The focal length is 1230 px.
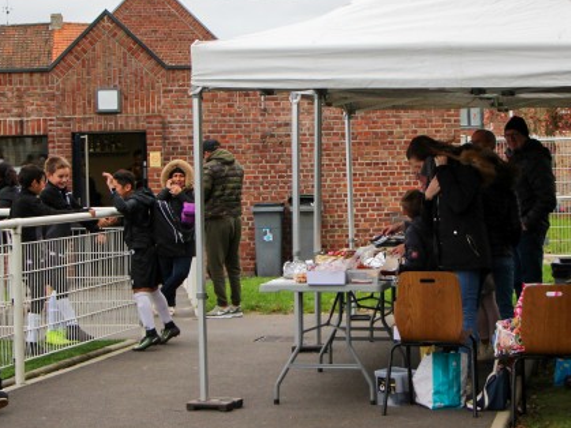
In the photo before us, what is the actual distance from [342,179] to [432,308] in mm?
11268

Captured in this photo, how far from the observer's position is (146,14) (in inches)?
1760

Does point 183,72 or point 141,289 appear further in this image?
point 183,72

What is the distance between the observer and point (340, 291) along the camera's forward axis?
8.64 meters

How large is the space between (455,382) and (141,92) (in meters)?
12.3

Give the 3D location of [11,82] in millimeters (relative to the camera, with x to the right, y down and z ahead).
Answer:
(-4449, -2138, 20044)

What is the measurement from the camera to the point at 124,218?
38.0ft

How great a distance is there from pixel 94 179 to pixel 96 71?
466 centimetres

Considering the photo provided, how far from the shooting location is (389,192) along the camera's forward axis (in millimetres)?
19271

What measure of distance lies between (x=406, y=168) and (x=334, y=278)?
10679mm

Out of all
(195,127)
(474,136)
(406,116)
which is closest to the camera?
(195,127)

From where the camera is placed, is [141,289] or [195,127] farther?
[141,289]

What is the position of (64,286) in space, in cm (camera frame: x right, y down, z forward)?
(-194, 64, 1087)

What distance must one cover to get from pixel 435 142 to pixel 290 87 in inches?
51.9

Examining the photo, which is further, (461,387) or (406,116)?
(406,116)

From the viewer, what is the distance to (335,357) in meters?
10.9

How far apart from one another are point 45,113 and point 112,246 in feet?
28.8

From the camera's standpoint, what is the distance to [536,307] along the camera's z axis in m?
7.84

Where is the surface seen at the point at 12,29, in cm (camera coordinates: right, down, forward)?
(-1318, -894, 5960)

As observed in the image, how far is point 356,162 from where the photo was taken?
19.3 m

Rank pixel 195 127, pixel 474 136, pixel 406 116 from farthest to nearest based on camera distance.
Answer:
pixel 406 116 > pixel 474 136 > pixel 195 127

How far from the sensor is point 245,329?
12806mm

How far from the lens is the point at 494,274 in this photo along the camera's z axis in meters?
9.79
